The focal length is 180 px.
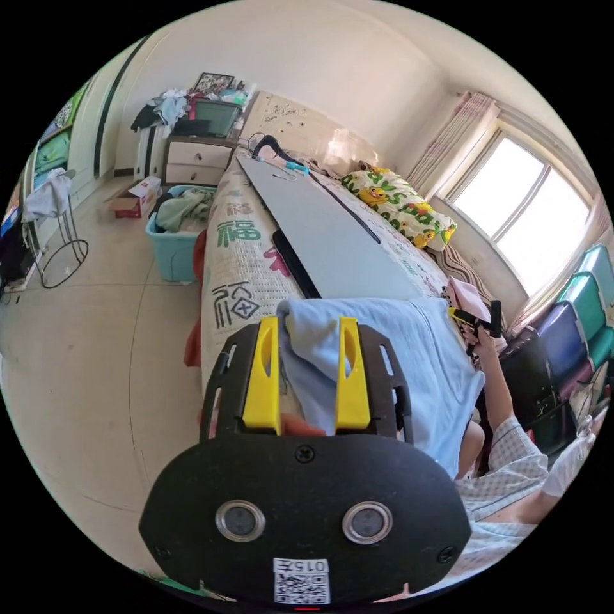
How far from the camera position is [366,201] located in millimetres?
1535

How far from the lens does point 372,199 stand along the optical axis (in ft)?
4.909

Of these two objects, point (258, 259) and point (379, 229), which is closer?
point (258, 259)

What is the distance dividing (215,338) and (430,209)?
6.831ft

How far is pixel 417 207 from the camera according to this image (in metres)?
1.398

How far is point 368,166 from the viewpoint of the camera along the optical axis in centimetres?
186.3

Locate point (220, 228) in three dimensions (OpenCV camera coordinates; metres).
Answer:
(-0.229, -0.221, 0.402)

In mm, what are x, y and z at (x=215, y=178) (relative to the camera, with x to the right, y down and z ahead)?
(-900, -1285, 1285)

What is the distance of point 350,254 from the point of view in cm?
52.8

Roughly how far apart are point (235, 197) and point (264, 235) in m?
0.279

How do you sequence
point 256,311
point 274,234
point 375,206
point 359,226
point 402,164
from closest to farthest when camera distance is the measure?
point 256,311, point 274,234, point 359,226, point 375,206, point 402,164

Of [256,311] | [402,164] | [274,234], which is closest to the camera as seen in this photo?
[256,311]

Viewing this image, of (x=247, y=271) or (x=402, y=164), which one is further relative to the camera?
(x=402, y=164)

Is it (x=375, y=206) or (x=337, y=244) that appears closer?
(x=337, y=244)

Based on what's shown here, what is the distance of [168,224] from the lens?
62.1 centimetres

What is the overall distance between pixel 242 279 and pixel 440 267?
197.4 cm

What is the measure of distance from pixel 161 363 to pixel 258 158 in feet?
4.719

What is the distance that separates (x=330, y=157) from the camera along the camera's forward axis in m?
1.849

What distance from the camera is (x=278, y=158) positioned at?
4.149 ft

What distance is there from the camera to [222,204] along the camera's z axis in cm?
49.3

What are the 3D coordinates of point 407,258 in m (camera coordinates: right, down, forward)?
(0.569, -0.321, 0.922)

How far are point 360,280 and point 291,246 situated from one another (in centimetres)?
19.2

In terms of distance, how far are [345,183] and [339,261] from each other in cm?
173.3
